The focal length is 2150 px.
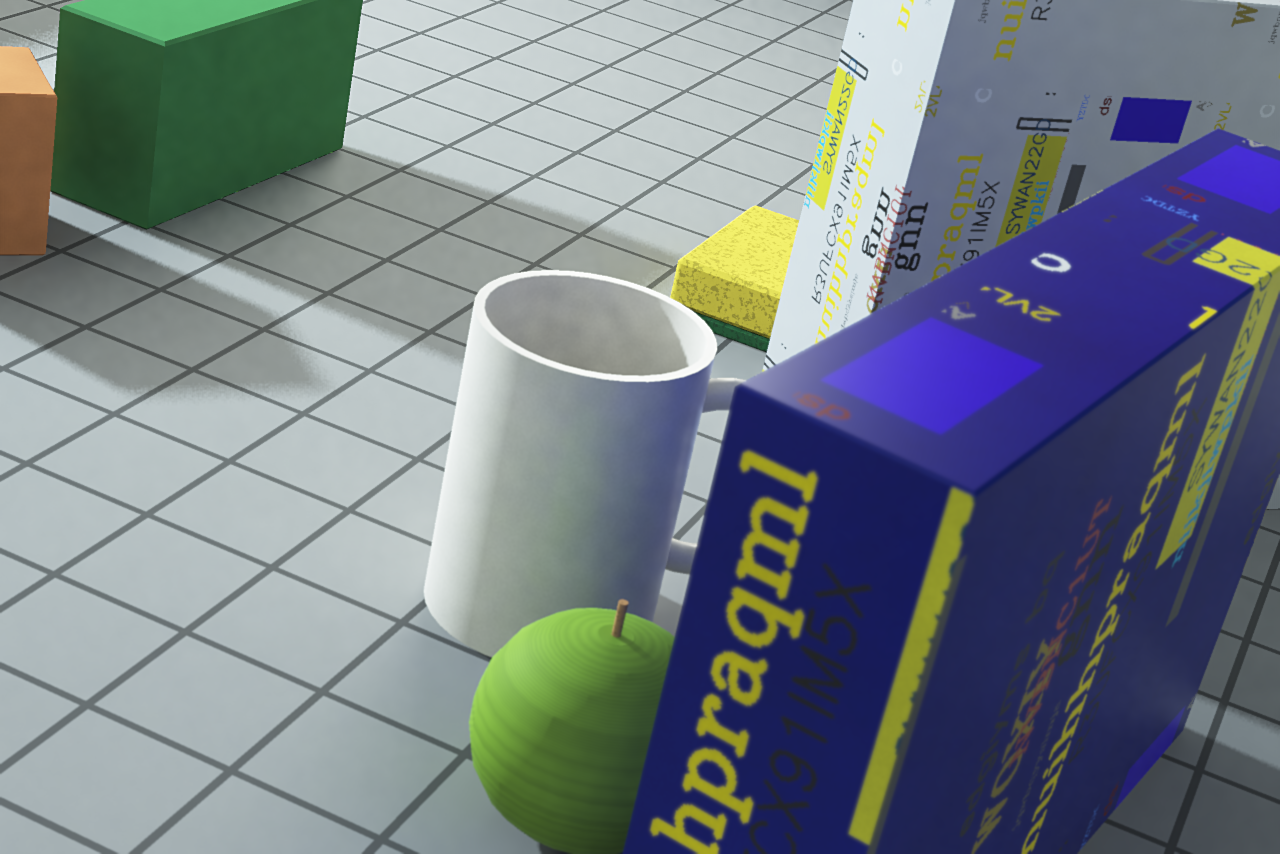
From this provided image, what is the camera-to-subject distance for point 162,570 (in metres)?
0.655

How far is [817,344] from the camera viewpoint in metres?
0.429

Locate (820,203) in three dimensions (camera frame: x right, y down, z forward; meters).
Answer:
(0.063, -0.078, 0.747)

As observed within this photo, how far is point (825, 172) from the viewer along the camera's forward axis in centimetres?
74.4

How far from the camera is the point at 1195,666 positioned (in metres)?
0.657

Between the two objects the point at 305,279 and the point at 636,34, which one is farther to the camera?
the point at 636,34

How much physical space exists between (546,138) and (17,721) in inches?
21.53

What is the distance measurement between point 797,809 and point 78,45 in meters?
0.547

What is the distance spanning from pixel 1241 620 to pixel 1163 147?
0.558 ft

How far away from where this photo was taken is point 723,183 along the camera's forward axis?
105.4 cm

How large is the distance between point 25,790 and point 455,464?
159 mm

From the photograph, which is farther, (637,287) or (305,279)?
(305,279)

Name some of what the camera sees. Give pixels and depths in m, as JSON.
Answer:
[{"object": "mug", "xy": [568, 453], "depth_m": 0.614}]

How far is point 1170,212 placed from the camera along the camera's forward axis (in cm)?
54.6

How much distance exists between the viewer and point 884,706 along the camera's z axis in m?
0.409

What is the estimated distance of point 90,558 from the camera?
0.653m

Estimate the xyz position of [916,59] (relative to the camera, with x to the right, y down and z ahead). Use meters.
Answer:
(0.089, -0.118, 0.690)

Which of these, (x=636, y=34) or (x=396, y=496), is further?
(x=636, y=34)
